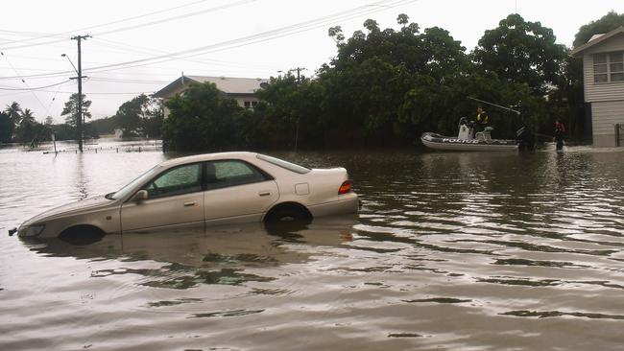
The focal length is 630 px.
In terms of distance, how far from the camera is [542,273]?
629 cm

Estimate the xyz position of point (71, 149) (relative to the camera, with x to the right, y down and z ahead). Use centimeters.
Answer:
(-2623, -288, 6856)

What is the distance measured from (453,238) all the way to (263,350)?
4.69 meters

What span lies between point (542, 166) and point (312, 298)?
1654 centimetres

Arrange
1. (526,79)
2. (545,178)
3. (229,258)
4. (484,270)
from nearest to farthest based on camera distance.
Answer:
(484,270) → (229,258) → (545,178) → (526,79)

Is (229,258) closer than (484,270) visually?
No

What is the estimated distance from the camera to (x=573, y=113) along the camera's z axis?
47062 millimetres

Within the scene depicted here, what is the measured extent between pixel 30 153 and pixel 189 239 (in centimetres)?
5512

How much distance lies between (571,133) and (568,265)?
44.1 metres

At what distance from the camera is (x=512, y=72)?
46094 mm

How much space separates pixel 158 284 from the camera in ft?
21.5

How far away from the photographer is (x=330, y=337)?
15.2 ft

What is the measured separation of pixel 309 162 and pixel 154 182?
20.1m

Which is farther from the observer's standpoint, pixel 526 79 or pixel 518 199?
pixel 526 79

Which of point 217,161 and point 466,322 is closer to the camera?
point 466,322

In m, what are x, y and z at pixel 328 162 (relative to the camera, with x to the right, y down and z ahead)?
(0.77, -0.59, 28.83)

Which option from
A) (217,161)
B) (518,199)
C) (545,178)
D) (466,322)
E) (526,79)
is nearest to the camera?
(466,322)

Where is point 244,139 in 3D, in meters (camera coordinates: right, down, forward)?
(-6.16, -3.28, 57.22)

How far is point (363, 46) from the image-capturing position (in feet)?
170

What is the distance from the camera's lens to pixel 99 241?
9.26m

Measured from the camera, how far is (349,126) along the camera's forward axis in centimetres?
5156

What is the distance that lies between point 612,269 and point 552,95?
4379 cm

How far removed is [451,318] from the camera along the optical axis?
498 centimetres
